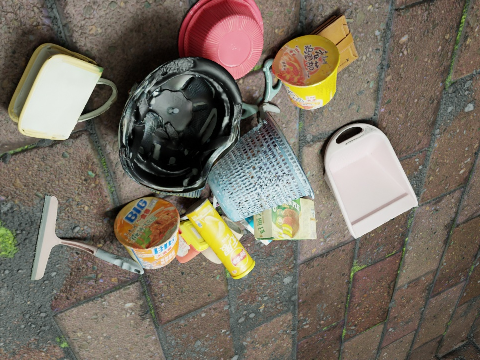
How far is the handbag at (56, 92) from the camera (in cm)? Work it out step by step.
Edge pixels: (81, 54), (41, 139)
Physical span across the line of sight ~ 17.4 cm
Span in pixels = sqrt((81 - 41)**2 + (139 - 54)**2) = 94 px
Focal length ~ 460 px
Depth = focal length * physical span / span in pixels = 460 * 17.4 / 94 = 85.1 cm
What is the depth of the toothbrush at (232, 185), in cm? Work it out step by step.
Edge pixels: (210, 187), (263, 187)
Physical span across the line of sight ~ 14.0 cm
Span in pixels = 263 - 210 = 53 px
Depth = focal length * physical span / span in pixels = 460 * 14.0 / 53 = 121.5 cm
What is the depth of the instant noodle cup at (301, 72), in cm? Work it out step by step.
Edge pixels: (306, 35), (306, 109)
Physical span across the line of sight ~ 16.4 cm
Span in pixels = 109 - 35 = 74 px
Depth = focal length * physical span / span in pixels = 460 * 16.4 / 74 = 101.9 cm
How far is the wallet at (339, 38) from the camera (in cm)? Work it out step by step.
Edge pixels: (326, 21), (354, 61)
Physical span across the line of sight ~ 11.3 cm
Span in pixels = sqrt((354 - 326)**2 + (61 - 21)**2) = 49 px
Depth = focal length * physical span / span in pixels = 460 * 11.3 / 49 = 106.1 cm
